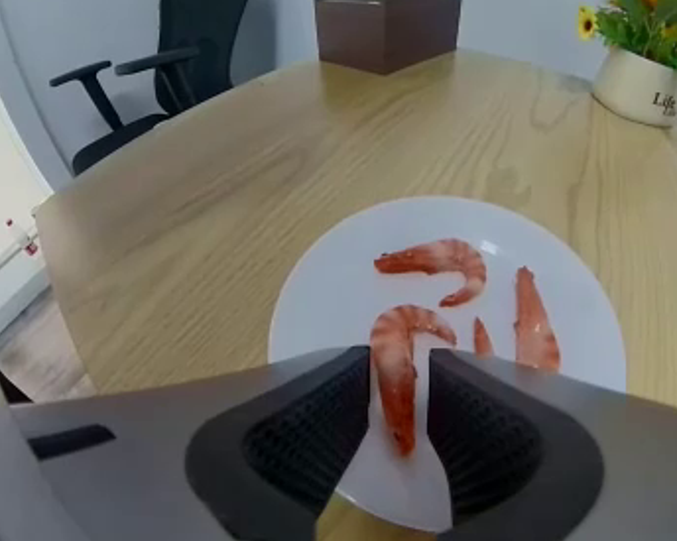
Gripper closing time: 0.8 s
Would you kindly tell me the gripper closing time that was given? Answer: The gripper closing time given is 0.8 s.
Determine whether the spot at x=211, y=178 is positioned at a distance of less than 100 millimetres from the camera. Answer yes or no. Answer: No.
Please tell me the depth of the surface at x=378, y=176 as seen from the camera. Answer in mm. Leave out the unit. Answer: 198
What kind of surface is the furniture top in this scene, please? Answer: A light wooden tabletop
What's the depth to the white plate at x=331, y=292 in mm? Leave out the unit. Answer: 144
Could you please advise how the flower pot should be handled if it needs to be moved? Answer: Grip the pot firmly by its sides and keep it upright so the flowers aren't crushed.
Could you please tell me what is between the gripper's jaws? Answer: A shrimp
